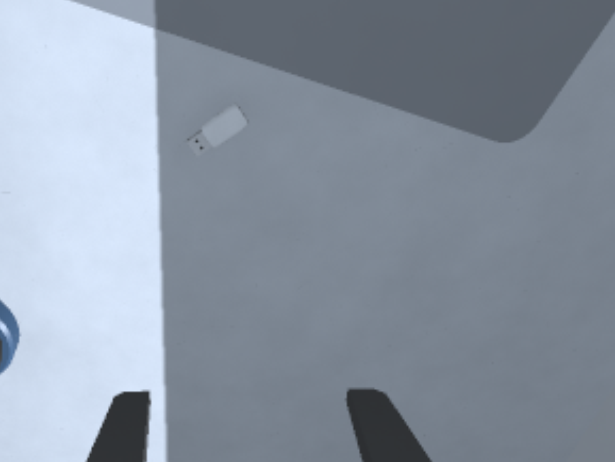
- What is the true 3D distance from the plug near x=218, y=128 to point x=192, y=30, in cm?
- about 5.7 cm
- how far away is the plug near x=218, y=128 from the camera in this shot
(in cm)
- about 35.9 cm
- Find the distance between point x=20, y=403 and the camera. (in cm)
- about 45.7 cm
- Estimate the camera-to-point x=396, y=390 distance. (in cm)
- about 51.2 cm
